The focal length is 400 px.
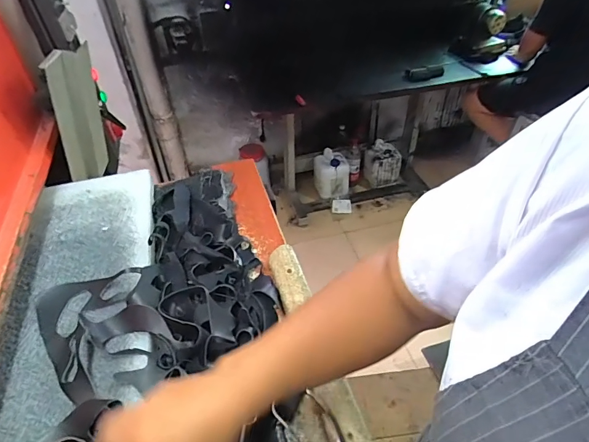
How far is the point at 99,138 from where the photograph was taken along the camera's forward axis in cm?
94.5

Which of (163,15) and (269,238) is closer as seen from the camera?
(269,238)

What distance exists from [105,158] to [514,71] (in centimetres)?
173.4

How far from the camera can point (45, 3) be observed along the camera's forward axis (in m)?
0.811

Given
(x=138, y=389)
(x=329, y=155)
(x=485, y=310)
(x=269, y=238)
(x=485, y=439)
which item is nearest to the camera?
(x=485, y=439)

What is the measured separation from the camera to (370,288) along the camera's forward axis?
0.382 m

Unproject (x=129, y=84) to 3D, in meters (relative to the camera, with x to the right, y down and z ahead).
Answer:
(-0.752, -0.624, 1.810)

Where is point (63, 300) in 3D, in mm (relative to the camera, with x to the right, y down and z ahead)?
(-338, 116, 580)

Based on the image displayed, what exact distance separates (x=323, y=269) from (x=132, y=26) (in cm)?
145.9

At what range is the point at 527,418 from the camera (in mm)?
207

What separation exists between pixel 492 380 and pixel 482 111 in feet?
5.833

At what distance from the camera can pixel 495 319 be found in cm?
24.6

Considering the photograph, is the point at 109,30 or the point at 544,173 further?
the point at 109,30

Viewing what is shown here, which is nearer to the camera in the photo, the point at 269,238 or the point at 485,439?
the point at 485,439

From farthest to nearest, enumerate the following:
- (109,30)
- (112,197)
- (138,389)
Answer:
(109,30) > (112,197) > (138,389)

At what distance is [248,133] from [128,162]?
70.3 cm

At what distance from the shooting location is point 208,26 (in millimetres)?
1831

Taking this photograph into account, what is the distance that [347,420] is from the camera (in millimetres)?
424

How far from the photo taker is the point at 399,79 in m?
1.778

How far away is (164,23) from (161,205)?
130.3 cm

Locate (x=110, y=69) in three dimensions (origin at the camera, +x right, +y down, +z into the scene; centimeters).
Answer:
(-79.7, -65.4, 172.2)

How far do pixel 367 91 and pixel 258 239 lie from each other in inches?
49.13

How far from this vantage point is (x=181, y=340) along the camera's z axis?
52.9cm
